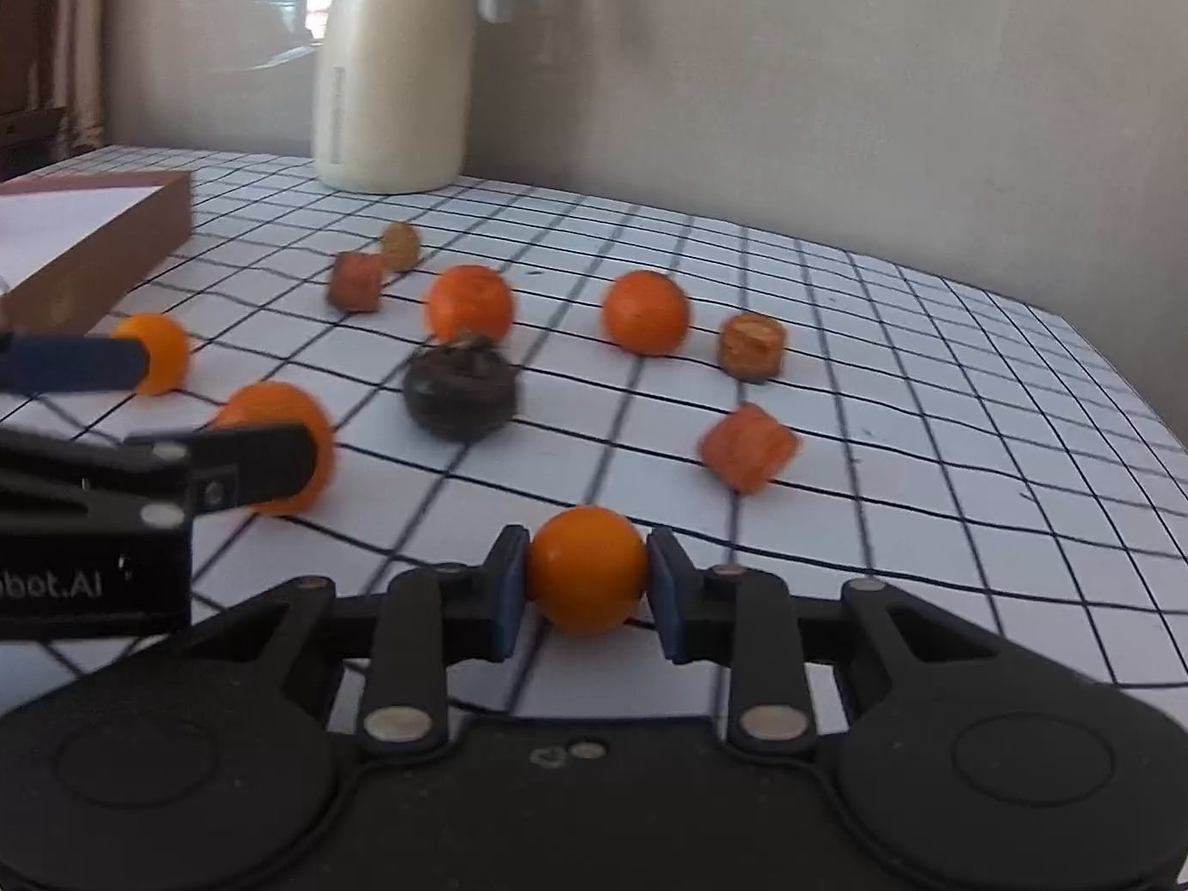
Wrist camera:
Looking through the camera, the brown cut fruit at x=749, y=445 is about 21 centimetres away.
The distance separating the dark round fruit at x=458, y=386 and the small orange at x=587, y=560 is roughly 11 centimetres.
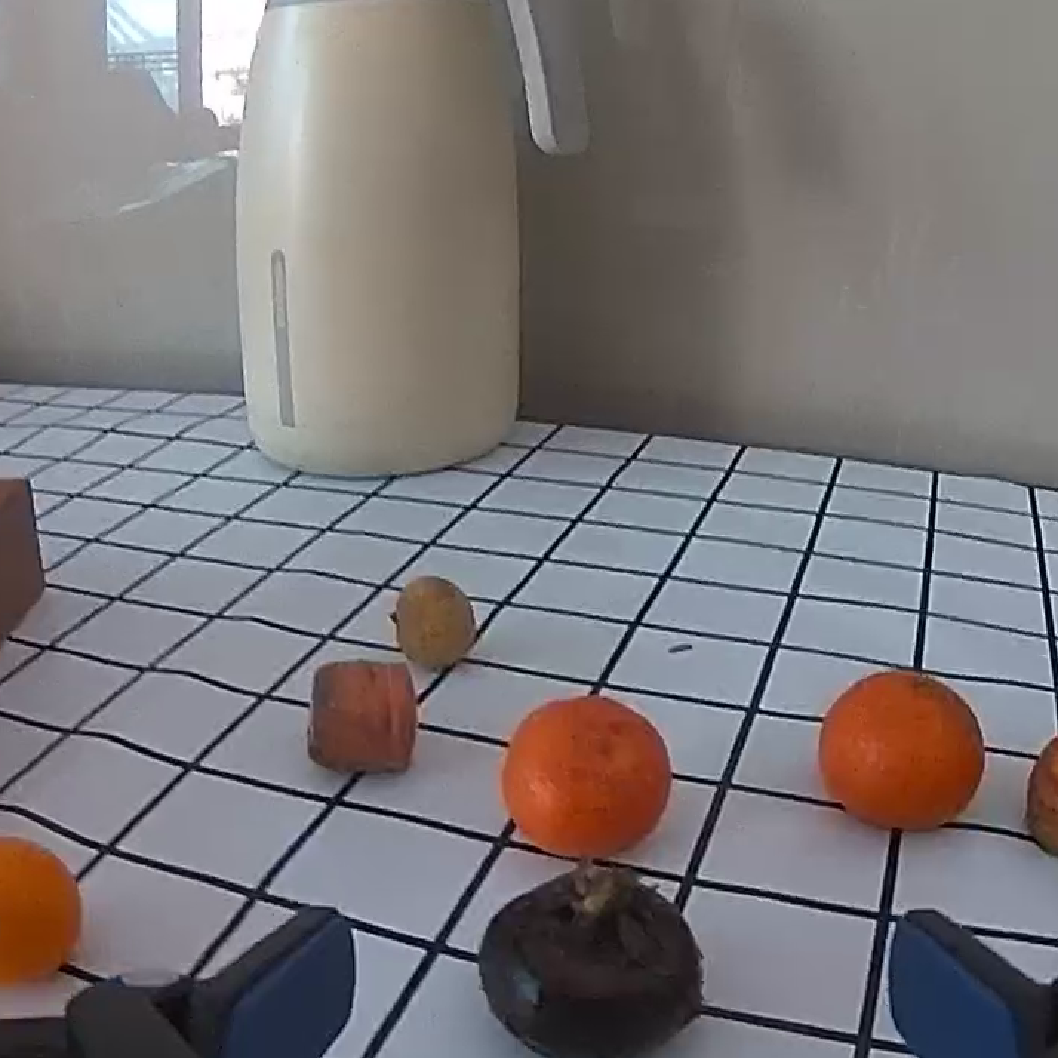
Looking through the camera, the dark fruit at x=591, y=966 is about 21 centimetres away.
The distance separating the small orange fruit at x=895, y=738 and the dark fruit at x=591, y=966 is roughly 11 centimetres.
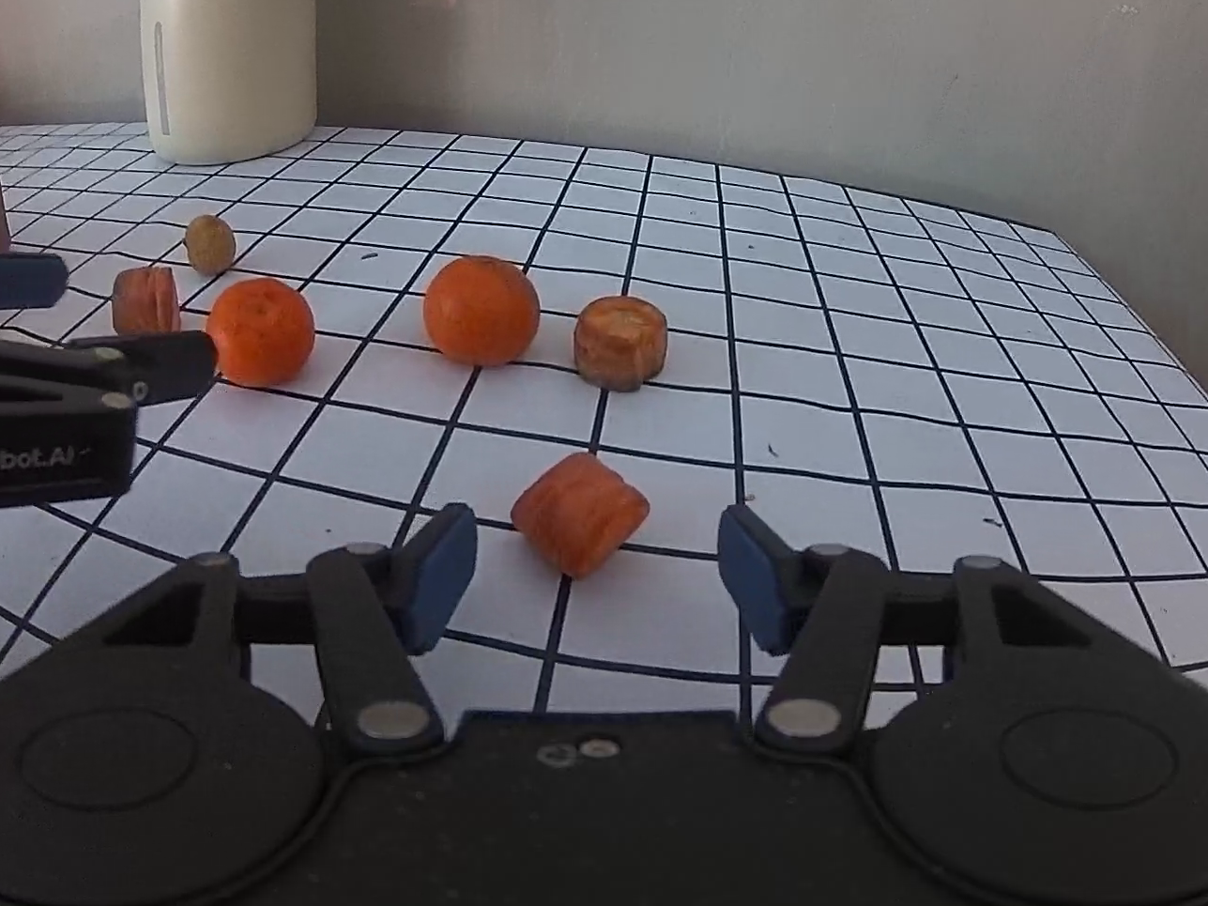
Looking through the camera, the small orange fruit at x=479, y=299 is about 25 centimetres away.
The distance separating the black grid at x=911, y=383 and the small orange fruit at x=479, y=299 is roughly 18 centimetres.
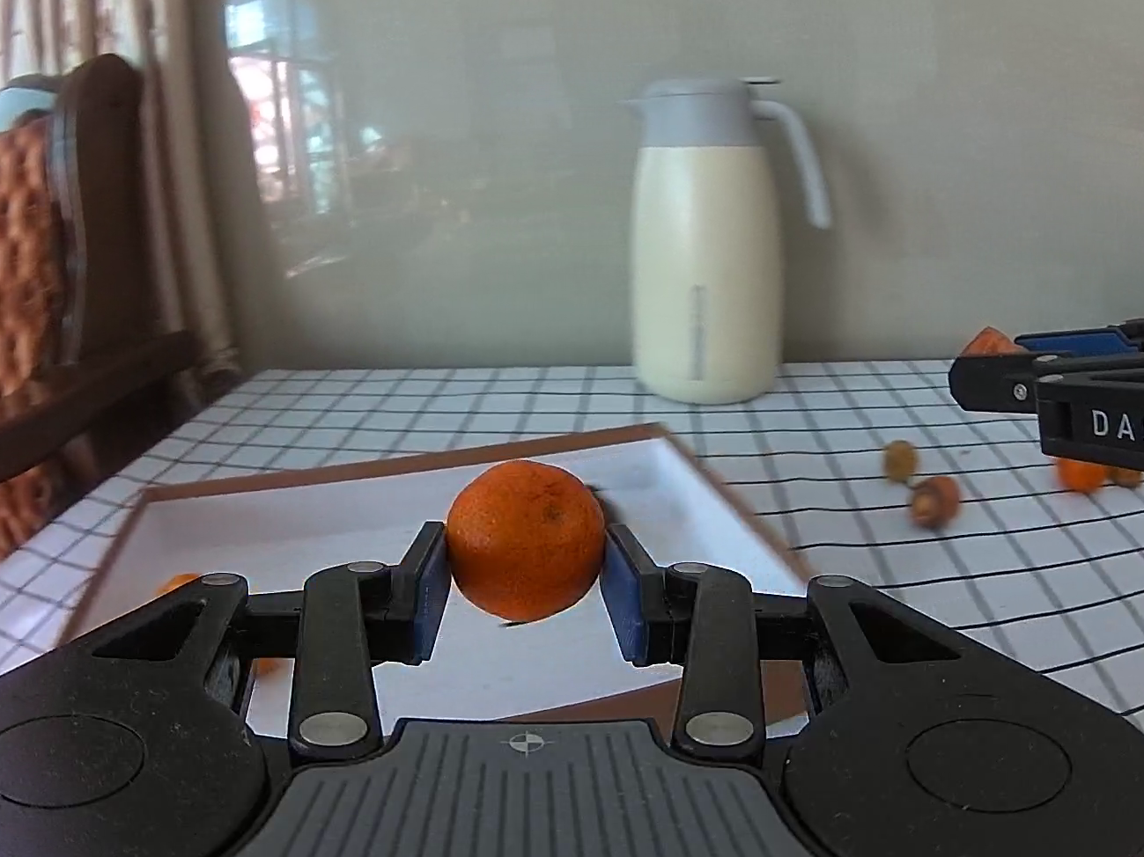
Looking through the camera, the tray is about 39 centimetres away.
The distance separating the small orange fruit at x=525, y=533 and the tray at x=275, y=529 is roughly 30 centimetres.
